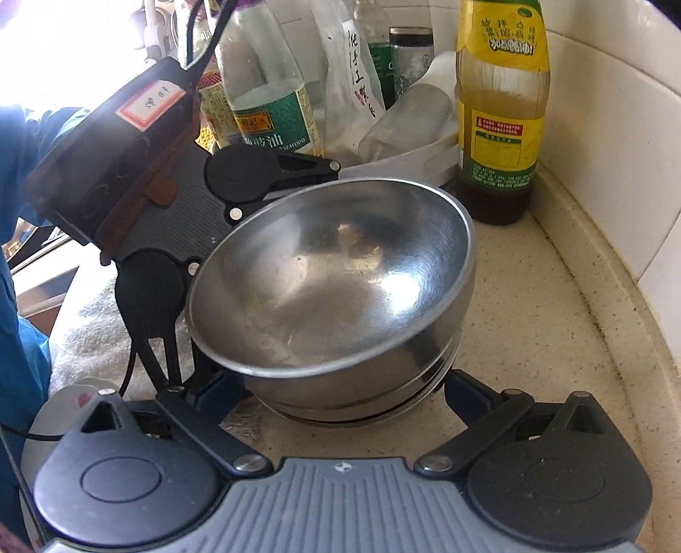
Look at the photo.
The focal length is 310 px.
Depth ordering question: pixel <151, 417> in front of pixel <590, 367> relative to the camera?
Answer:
yes
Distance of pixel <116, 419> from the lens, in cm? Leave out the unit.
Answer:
6.2
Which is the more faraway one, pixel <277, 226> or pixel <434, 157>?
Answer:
pixel <434, 157>
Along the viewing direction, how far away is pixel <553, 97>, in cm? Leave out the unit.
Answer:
18.0
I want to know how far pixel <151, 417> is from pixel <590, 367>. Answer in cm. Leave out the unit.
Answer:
23.4
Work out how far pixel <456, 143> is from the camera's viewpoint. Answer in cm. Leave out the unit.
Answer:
24.3
